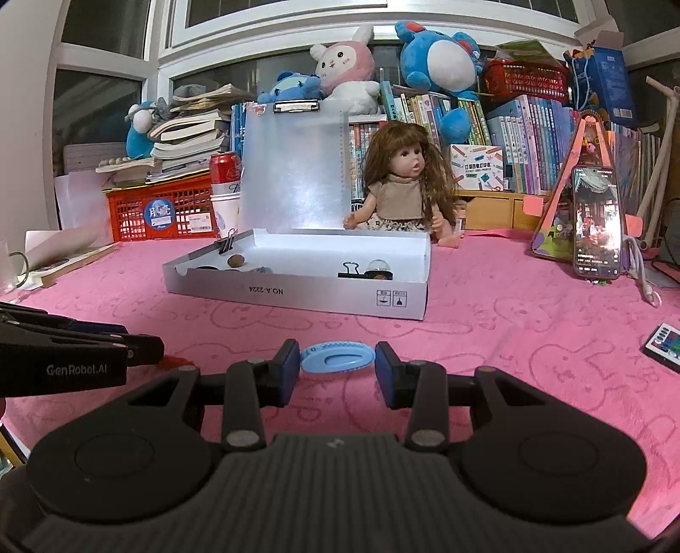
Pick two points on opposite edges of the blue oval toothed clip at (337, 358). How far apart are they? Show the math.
Real span ≈ 1.5 cm
Edge pixels: (336, 341), (338, 372)
Apparent span = √((338 − 336)² + (372 − 341)²) = 31 px
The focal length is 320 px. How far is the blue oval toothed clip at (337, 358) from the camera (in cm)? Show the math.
Depth = focal length × real span / apparent span = 320 × 1.5 / 31 = 15.5 cm
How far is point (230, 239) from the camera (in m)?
0.475
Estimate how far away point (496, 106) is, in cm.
63.3
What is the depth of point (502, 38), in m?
0.608
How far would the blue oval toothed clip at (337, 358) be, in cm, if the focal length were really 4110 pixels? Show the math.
Depth = focal length × real span / apparent span = 4110 × 1.5 / 31 = 198.9 cm
